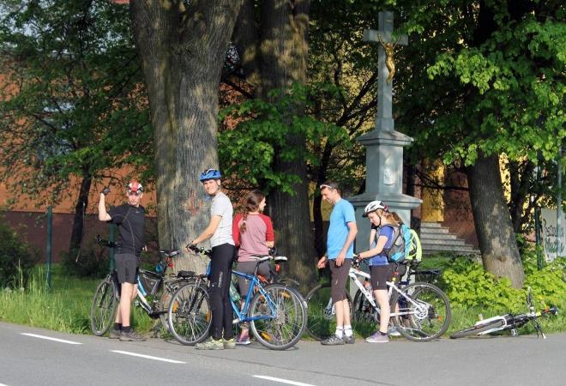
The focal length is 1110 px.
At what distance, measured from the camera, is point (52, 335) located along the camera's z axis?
43.3 feet

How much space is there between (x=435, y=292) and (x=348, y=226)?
1.54m

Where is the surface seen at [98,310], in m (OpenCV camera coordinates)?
(-2.22, 1.41, 13.29)

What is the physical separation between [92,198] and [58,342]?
23217 millimetres

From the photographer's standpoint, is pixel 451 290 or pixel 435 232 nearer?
pixel 451 290

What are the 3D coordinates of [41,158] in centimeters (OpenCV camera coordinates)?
(-709, -102, 3244)

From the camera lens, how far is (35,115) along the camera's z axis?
102ft

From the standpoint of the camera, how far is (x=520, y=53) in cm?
1698

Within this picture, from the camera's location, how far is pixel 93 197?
37.8 meters

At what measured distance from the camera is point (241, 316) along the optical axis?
12469 mm

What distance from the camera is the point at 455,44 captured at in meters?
18.0

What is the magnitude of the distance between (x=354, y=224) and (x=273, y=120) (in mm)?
5088

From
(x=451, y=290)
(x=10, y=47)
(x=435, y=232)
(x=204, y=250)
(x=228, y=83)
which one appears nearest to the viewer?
(x=204, y=250)

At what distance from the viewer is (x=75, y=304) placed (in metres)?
15.8

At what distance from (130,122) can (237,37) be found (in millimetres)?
2660

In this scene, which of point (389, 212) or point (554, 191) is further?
point (554, 191)

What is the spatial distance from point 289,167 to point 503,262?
3888mm

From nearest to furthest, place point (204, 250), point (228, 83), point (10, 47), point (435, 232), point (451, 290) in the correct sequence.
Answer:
point (204, 250) < point (451, 290) < point (228, 83) < point (10, 47) < point (435, 232)

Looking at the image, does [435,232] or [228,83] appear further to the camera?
[435,232]

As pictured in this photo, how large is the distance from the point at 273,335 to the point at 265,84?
7333 millimetres

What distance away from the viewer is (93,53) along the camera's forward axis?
22.4 metres

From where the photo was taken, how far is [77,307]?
15.3 m

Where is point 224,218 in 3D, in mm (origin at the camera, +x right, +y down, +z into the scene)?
(-647, 279, 12180)
